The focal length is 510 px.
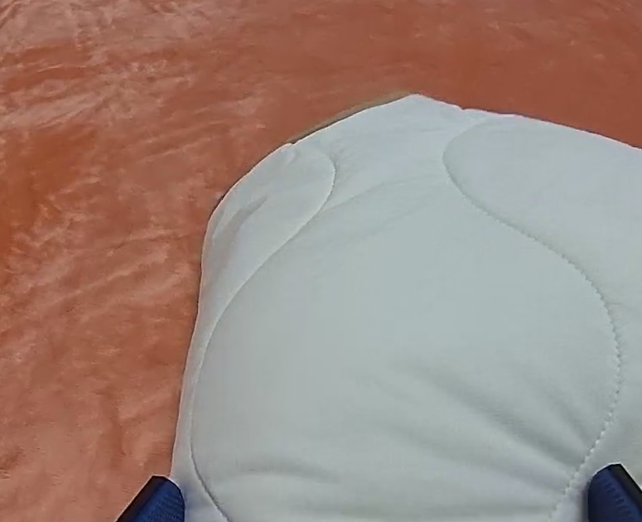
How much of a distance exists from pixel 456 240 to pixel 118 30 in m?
0.412

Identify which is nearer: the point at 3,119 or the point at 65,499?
the point at 65,499

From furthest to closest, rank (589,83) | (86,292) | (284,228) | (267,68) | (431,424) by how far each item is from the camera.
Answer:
(589,83) > (267,68) > (86,292) > (284,228) > (431,424)

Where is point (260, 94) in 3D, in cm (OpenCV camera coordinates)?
(-4.4, -11.7, 34.5)

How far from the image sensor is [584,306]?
0.384ft

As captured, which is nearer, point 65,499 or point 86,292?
point 65,499

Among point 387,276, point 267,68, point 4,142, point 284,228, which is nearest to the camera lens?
point 387,276

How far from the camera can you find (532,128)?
176 mm

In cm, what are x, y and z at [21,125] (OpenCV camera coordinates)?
(-21.2, -10.1, 30.8)

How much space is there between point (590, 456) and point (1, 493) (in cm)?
20.6

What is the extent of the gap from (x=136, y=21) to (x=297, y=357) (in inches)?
16.95

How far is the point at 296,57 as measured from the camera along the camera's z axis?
0.387 metres

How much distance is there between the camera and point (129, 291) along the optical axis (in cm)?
22.8

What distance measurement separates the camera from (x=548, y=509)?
94mm

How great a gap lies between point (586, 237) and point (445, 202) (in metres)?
0.043

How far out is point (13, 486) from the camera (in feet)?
0.532

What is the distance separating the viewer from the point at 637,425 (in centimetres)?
10.1

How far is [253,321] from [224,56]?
0.312 meters

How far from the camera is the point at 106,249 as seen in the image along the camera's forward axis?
24.3 centimetres

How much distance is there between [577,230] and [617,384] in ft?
0.157

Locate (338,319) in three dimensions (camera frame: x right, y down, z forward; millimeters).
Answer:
(4, 14, 123)

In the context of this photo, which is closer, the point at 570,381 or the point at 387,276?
the point at 570,381

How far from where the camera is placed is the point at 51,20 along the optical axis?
0.430m
